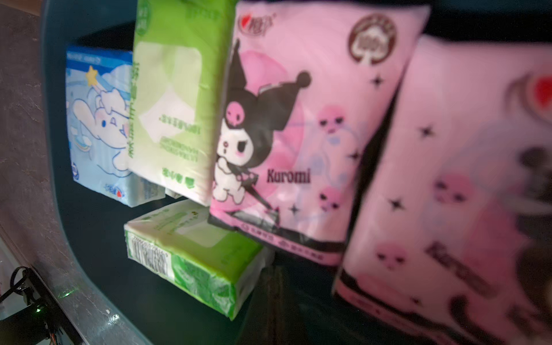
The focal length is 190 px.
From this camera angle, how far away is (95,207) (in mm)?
138

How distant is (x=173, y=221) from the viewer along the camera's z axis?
0.113m

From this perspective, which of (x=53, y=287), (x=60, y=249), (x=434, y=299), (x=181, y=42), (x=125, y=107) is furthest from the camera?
(x=53, y=287)

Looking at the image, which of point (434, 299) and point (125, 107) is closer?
point (434, 299)

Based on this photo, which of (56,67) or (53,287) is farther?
(53,287)

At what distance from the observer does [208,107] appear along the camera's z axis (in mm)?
69

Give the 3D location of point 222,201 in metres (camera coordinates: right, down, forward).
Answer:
(-0.018, 0.011, 0.071)

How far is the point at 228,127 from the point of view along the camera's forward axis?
6.6cm

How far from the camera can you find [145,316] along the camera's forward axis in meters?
0.108

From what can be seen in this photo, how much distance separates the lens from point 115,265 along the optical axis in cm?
12.9

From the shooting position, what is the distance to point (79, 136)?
0.337ft

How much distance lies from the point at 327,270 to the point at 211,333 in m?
0.087

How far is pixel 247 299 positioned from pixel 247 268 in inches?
1.31

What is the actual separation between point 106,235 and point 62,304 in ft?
1.228

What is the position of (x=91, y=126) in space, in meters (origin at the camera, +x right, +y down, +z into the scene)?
(-0.092, -0.020, 0.098)

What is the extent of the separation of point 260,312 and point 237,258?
0.032m

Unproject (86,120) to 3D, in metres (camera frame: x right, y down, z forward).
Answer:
(-0.095, -0.023, 0.099)

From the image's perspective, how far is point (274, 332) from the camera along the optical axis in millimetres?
61

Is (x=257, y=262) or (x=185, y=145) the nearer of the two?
(x=185, y=145)

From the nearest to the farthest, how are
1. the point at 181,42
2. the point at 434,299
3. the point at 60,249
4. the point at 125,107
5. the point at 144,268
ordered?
the point at 434,299
the point at 181,42
the point at 125,107
the point at 144,268
the point at 60,249

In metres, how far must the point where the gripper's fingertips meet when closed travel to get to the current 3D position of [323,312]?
0.054

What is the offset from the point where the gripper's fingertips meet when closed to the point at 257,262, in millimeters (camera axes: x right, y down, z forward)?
(-9, -5, 7)

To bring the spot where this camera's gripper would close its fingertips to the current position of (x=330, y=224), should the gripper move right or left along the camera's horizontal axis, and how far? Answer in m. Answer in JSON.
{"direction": "right", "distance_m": 0.016}

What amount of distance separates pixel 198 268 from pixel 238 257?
1.9cm

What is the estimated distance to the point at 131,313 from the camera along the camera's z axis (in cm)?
10.8

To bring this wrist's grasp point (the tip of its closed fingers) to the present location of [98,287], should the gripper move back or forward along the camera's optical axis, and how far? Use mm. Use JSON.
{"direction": "forward", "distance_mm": 21}
